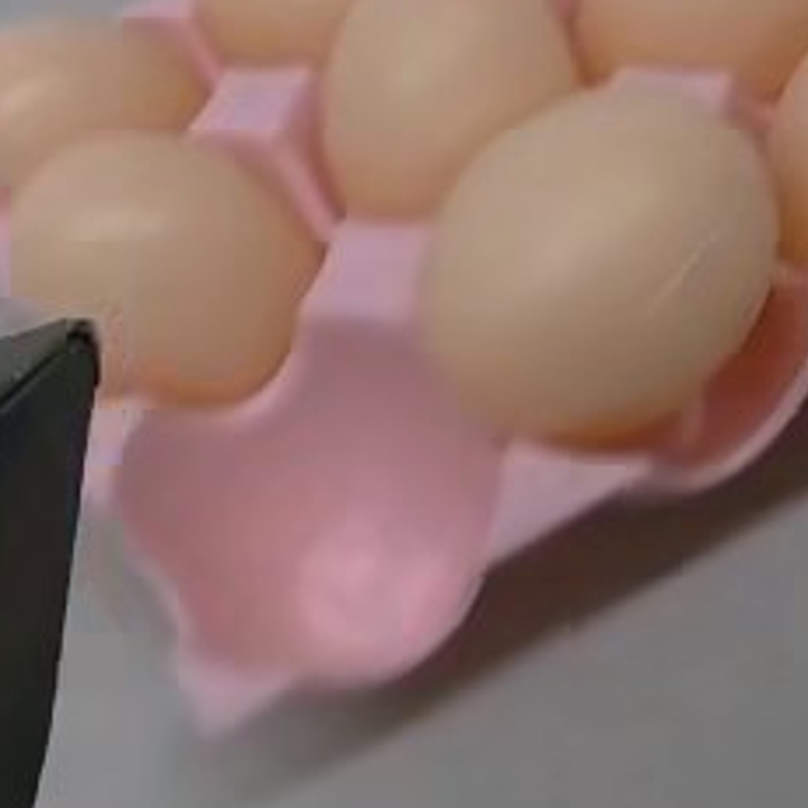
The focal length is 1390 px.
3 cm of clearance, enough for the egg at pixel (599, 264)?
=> no
